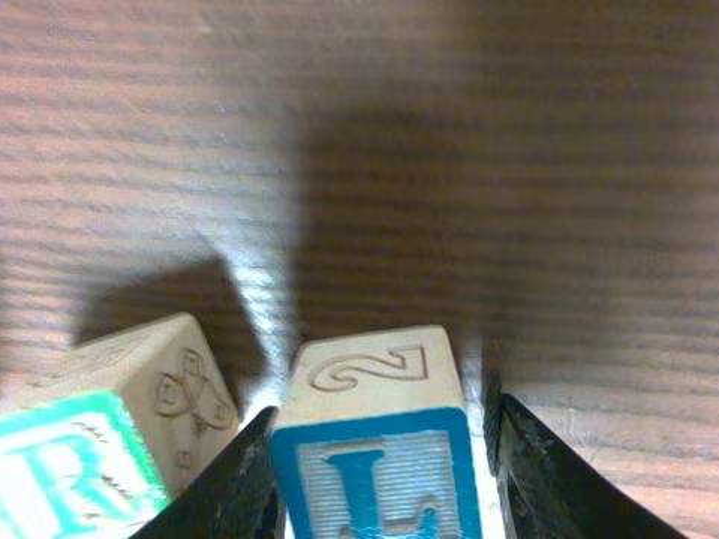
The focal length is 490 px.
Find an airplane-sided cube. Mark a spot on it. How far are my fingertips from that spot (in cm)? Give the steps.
Where the fingertips would meet: at (376, 445), depth ≈ 9.5 cm
Airplane-sided cube: at (370, 442), depth ≈ 7.4 cm
Forward = object depth − fingertip depth = 7.4 − 9.5 = -2.1 cm
Right of the fingertips ≈ -0.1 cm
Down from the fingertips ≈ -0.8 cm
Straight-line distance = √(forward² + right² + down²) = √((-2.1)² + (-0.1)² + (-0.8)²) = 2.2 cm
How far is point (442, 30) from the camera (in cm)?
8.4
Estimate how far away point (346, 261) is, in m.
0.096
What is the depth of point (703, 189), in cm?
9.0
